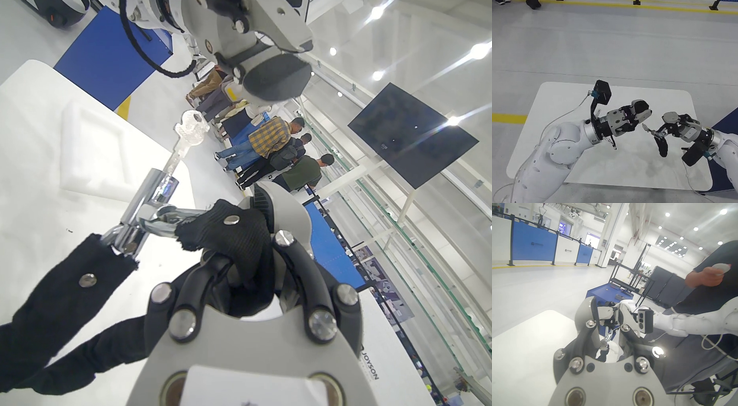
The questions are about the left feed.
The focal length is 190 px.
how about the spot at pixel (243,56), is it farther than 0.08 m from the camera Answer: yes
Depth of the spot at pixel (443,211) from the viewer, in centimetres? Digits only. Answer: 328.5
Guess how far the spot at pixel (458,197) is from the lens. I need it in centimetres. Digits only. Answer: 296.8
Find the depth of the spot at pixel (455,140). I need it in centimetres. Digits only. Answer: 198.9
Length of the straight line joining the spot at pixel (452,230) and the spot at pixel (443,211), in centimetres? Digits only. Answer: 38.1
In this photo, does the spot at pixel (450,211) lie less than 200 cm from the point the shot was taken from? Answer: no
